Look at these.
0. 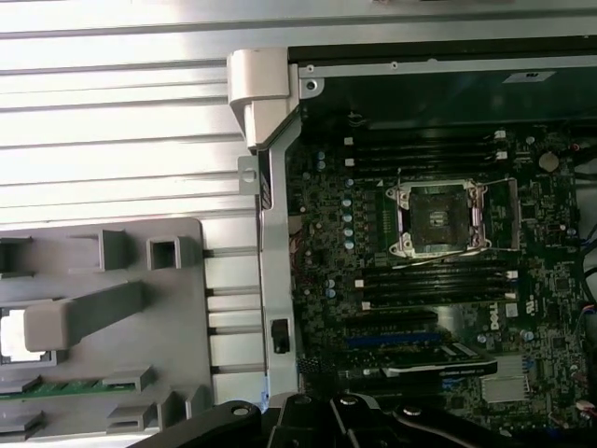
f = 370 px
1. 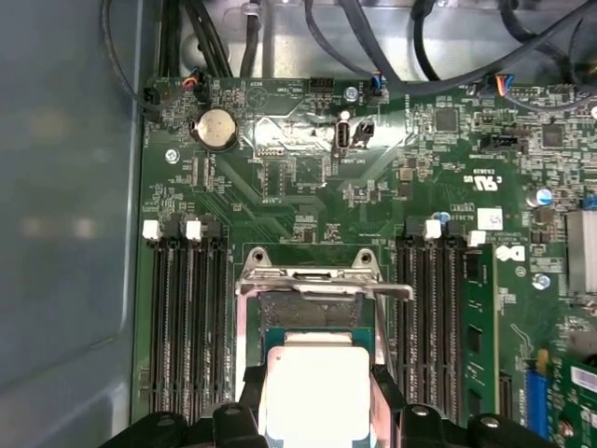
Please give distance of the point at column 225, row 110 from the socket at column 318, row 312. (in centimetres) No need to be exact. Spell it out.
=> eleven centimetres
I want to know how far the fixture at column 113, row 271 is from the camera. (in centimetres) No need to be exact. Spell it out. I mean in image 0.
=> thirty-seven centimetres
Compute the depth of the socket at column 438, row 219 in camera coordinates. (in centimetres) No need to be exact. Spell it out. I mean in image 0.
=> thirty-six centimetres
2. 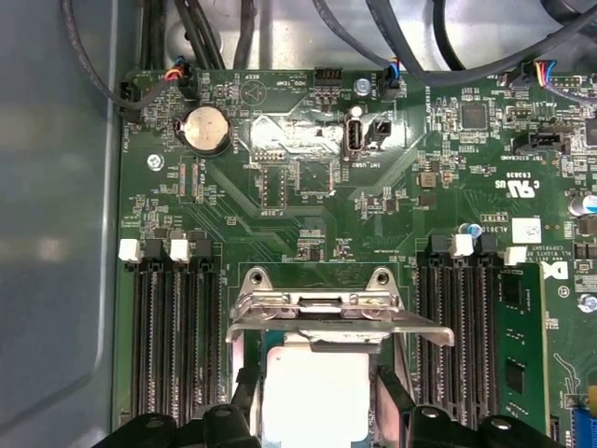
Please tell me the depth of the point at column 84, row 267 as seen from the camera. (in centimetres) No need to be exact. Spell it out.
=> fourteen centimetres
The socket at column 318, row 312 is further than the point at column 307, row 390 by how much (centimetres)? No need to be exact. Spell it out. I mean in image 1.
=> four centimetres
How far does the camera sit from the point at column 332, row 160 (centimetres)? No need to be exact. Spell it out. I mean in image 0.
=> thirty-six centimetres
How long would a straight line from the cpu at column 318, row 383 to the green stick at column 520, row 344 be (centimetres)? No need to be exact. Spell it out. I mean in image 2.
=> eight centimetres
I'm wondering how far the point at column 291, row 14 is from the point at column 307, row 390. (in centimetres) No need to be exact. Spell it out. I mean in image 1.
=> twenty centimetres
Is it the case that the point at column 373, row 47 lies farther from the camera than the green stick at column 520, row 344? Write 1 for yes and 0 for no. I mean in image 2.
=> 1
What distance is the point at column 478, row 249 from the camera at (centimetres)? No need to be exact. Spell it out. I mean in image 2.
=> fifteen centimetres
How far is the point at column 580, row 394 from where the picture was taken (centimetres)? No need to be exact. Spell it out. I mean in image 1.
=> sixteen centimetres
